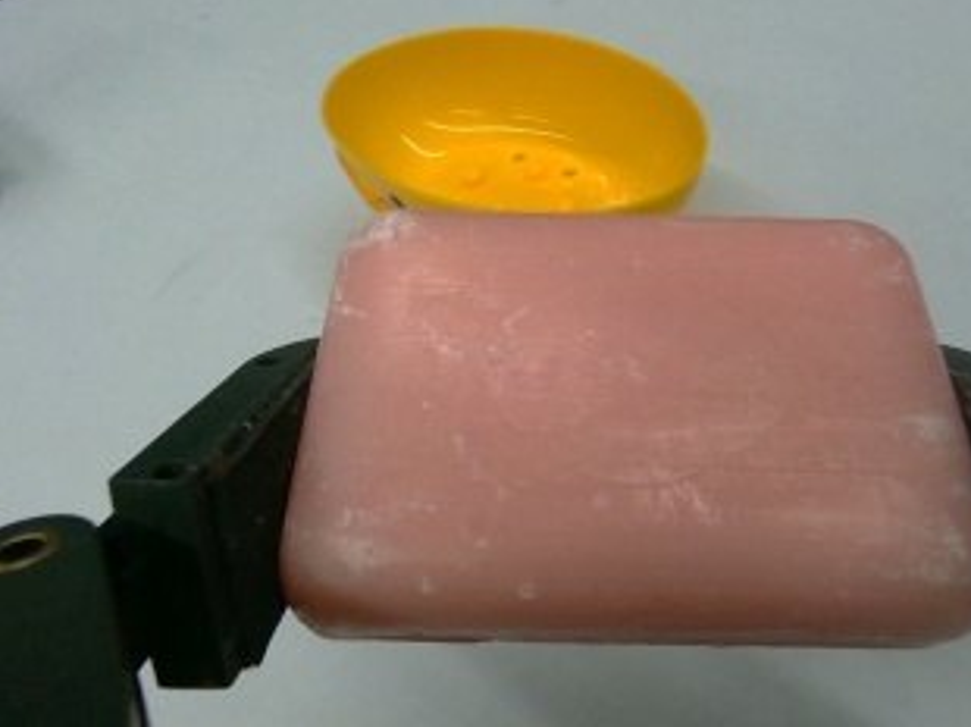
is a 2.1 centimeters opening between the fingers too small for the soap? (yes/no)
Yes
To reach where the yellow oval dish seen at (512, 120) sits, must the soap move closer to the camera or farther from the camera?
Farther
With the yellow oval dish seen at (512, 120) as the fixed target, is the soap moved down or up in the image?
Up
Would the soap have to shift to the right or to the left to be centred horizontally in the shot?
Left
